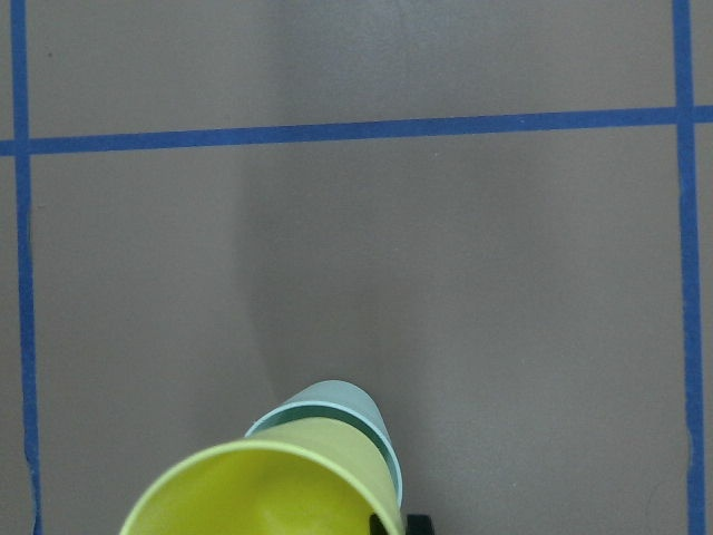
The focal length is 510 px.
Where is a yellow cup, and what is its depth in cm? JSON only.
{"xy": [310, 476], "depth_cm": 20.6}
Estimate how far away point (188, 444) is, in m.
0.320
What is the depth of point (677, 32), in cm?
29.8
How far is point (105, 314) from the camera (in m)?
0.322
